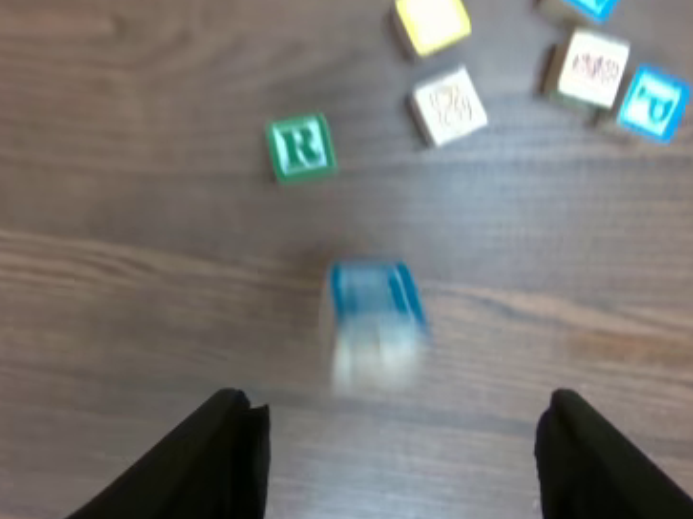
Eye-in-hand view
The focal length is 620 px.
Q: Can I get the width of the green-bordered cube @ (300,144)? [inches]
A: The estimated width of the green-bordered cube @ (300,144) is 1.2 inches.
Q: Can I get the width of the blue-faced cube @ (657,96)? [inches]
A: The estimated width of the blue-faced cube @ (657,96) is 1.2 inches.
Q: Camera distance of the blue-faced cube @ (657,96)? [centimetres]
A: From where the picture was taken, the blue-faced cube @ (657,96) is about 31.2 centimetres away.
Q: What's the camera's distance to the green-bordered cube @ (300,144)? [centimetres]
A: From the viewpoint of this photo, the green-bordered cube @ (300,144) is 30.9 centimetres away.
